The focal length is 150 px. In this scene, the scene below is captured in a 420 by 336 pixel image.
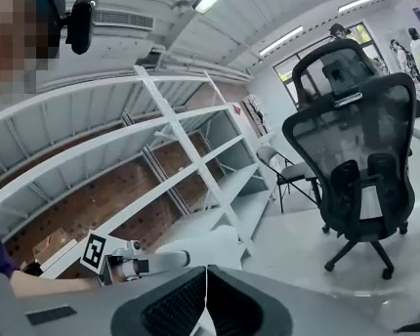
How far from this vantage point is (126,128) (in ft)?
2.710

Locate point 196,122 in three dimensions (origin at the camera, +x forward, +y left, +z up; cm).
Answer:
(180.6, 17.1, 56.0)

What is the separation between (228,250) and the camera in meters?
0.224

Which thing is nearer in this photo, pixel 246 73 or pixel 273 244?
pixel 273 244

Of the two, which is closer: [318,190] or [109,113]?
[318,190]

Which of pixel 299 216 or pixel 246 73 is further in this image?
pixel 246 73

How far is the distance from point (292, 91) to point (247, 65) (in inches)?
64.58

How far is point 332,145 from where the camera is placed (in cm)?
47.9

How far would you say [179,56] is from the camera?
1.978 meters

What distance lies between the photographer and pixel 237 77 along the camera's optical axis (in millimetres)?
3740

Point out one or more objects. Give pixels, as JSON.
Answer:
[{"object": "black office chair", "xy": [353, 167]}]

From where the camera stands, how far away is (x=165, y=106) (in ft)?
3.659

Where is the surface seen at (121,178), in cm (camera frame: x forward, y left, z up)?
(127.8, 83.7, -7.7)

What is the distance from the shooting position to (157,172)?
4.875 feet

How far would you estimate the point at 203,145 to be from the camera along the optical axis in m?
2.178

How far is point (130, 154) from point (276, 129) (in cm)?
360.0

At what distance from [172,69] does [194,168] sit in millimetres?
1800

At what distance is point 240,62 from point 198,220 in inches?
175.03
